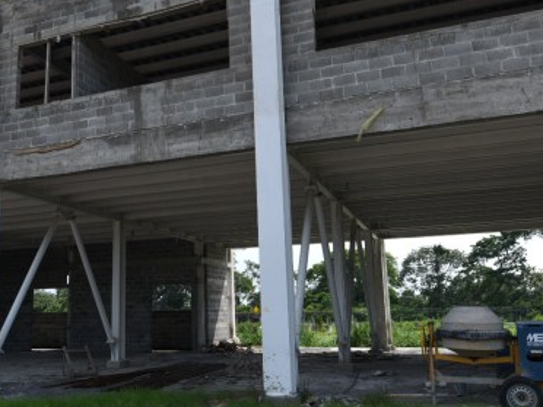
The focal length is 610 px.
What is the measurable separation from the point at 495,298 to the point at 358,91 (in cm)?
3561

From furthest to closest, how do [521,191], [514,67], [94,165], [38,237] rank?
[38,237]
[521,191]
[94,165]
[514,67]

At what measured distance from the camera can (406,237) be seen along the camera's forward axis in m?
21.0

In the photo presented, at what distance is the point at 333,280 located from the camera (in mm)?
12986

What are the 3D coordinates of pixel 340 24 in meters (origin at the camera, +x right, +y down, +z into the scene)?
(1.24, -3.30, 11.56)

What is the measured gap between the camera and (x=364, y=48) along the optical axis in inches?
363

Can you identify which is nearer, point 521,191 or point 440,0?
point 440,0

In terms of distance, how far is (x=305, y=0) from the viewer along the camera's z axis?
9629 mm

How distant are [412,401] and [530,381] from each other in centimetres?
164

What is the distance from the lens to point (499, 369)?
31.9 feet

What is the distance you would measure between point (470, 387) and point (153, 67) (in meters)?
8.79

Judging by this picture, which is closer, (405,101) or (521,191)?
(405,101)

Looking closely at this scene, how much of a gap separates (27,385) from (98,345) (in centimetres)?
881

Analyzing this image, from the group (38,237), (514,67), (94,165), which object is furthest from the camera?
(38,237)

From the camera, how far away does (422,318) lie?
34787 mm

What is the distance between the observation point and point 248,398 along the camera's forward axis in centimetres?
898

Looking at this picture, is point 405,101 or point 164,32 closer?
point 405,101

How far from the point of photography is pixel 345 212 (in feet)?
52.5

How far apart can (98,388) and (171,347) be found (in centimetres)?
1089

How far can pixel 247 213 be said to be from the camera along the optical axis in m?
15.9

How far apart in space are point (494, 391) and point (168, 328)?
45.0 feet

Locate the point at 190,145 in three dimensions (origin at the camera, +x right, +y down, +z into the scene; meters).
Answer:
(-1.31, -0.93, 9.75)

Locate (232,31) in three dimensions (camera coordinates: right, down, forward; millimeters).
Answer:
(-636, -2761, 9862)
